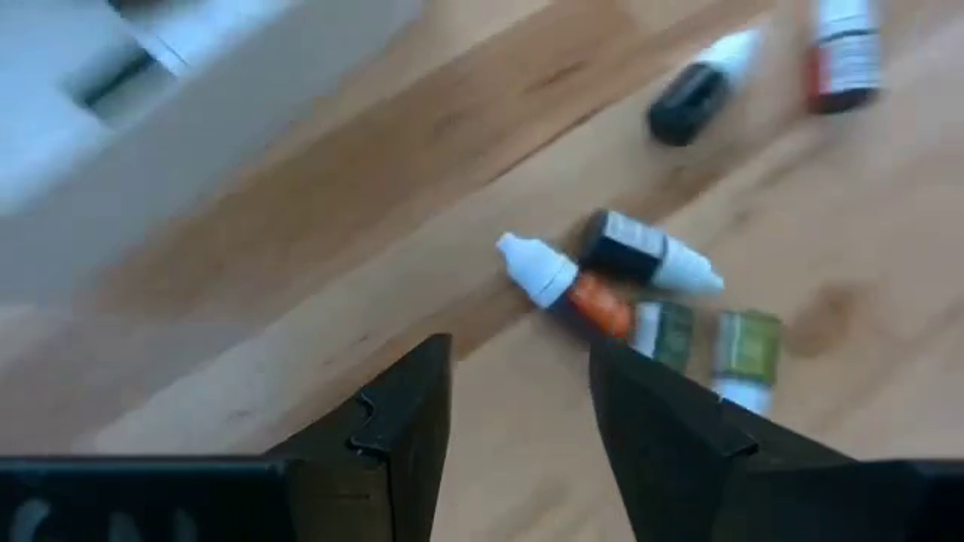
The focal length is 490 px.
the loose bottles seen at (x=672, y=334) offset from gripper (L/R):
right: 5 centimetres
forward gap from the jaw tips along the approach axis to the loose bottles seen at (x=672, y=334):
4 centimetres
